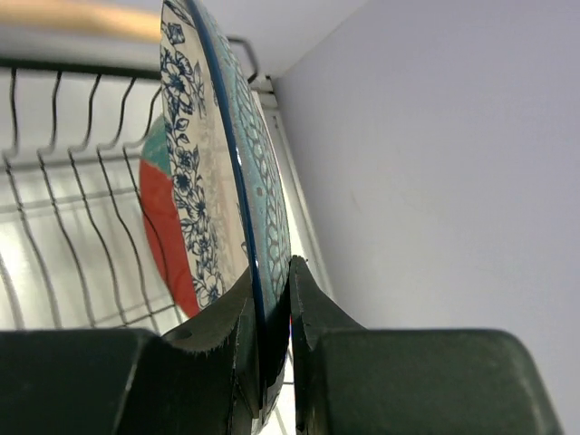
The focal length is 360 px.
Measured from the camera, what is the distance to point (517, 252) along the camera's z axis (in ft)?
1.336

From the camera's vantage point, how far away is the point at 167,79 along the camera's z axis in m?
0.164

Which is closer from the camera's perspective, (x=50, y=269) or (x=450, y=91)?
(x=50, y=269)

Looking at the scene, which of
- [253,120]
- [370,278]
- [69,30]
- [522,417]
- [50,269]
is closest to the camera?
[522,417]

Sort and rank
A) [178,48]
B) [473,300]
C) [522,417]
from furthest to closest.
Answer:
[473,300] → [178,48] → [522,417]

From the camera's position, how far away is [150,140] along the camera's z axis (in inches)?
13.56

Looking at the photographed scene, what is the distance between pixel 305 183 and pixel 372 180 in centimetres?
12.8

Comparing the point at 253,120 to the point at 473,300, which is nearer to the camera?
the point at 253,120

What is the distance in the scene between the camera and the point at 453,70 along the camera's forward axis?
1.395 feet

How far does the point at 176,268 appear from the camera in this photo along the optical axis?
14.69 inches

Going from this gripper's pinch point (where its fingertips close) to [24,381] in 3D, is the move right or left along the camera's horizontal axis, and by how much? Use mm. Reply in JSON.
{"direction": "left", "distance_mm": 18}

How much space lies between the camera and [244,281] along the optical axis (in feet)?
0.363

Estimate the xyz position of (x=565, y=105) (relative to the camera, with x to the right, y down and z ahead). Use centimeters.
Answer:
(27.6, -11.5, 35.7)

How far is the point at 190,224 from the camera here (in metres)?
0.198

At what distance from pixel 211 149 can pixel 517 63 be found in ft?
1.243

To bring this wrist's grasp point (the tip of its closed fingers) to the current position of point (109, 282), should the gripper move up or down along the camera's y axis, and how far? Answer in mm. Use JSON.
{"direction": "down", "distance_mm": 44}

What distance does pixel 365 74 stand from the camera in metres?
0.507

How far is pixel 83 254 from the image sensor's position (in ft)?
1.156

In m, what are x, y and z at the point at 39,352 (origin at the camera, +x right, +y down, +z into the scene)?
(-0.023, 0.012, 0.033)

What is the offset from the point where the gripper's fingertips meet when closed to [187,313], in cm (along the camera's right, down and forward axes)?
(-10.3, 7.7, 22.0)

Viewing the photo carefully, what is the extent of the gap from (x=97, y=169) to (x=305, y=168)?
0.327 meters

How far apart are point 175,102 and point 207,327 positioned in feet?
0.411

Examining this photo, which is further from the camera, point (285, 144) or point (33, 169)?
point (285, 144)

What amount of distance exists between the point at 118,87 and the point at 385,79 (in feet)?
1.118

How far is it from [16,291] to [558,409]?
1.873 ft

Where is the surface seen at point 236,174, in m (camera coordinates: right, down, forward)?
(-0.016, -0.013, 0.102)

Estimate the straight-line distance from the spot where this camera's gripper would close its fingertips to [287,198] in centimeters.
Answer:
42.4
